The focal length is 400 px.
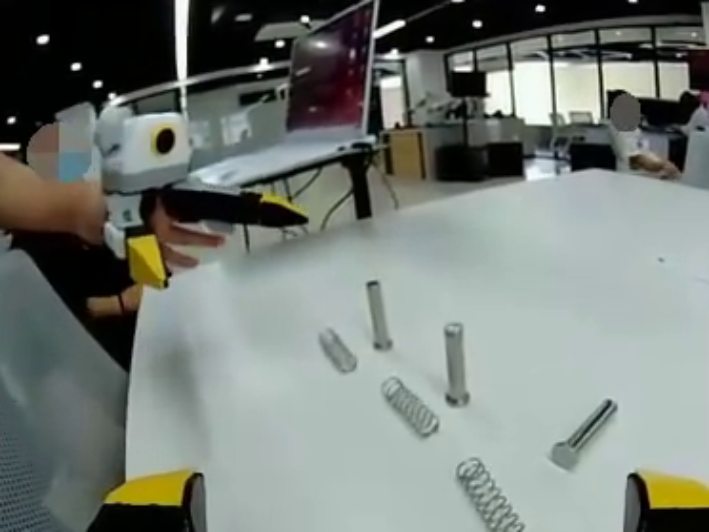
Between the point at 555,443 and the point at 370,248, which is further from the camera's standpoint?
the point at 370,248

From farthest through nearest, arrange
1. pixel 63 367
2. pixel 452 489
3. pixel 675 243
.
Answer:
pixel 675 243, pixel 63 367, pixel 452 489

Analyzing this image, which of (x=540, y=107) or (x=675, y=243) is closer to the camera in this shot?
(x=675, y=243)

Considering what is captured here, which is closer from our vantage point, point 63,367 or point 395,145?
point 63,367

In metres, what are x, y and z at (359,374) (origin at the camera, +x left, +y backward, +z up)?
(-0.003, -0.302, -0.083)

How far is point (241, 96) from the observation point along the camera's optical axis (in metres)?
5.207

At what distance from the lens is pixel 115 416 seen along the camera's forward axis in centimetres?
30.4

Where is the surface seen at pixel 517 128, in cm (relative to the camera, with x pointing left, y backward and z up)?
(-218.0, -502.4, 194.3)

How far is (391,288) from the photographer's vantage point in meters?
0.445

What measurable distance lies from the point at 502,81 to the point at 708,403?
6.201 meters

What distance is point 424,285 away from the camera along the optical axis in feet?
1.444

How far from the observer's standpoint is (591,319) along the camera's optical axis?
312 mm

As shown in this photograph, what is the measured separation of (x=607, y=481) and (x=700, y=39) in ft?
18.962

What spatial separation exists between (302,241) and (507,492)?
0.584 meters

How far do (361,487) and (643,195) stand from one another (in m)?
0.886

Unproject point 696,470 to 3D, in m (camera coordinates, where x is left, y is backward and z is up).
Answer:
(-0.185, -0.139, -0.108)

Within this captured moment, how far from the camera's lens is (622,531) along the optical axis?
12.7 cm

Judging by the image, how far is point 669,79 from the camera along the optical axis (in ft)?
11.481

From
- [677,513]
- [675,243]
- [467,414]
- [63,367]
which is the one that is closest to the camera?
[677,513]

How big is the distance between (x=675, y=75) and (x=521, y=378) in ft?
18.199

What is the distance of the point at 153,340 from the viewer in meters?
0.422

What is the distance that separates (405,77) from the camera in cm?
556.4

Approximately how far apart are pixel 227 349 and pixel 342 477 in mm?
208
